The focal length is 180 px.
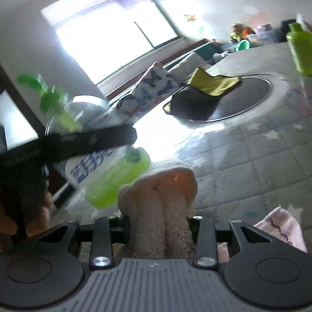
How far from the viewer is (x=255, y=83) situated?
0.38 meters

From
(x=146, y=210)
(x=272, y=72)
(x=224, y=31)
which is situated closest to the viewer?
(x=146, y=210)

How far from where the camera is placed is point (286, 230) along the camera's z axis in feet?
0.30

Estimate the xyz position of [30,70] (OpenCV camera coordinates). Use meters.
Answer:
(-1.429, -1.013, 1.503)

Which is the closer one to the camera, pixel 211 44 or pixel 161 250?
pixel 161 250

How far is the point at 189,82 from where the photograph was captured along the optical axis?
54.6cm

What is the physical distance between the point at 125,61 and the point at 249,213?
3100mm

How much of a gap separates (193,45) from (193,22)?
1.512ft

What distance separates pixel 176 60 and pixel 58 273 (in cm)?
261.4

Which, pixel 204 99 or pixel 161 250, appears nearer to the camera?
pixel 161 250

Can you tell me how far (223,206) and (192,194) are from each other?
8.5cm

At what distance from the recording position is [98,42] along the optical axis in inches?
95.60

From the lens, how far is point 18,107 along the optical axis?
5.572 ft

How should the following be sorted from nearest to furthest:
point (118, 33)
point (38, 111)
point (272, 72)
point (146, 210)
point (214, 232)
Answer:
point (214, 232), point (146, 210), point (272, 72), point (38, 111), point (118, 33)

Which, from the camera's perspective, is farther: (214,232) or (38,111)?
(38,111)

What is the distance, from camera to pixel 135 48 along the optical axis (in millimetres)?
2709

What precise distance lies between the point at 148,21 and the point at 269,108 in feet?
11.35

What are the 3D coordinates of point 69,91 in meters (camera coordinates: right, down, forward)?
(-0.975, -0.749, 1.782)

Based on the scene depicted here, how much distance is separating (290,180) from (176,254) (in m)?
0.15

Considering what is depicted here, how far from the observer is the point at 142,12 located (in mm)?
2571

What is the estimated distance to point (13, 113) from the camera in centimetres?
175.6

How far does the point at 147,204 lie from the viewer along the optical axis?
0.327 feet

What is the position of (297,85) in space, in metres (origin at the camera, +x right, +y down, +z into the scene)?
(0.290, -0.151, 0.261)
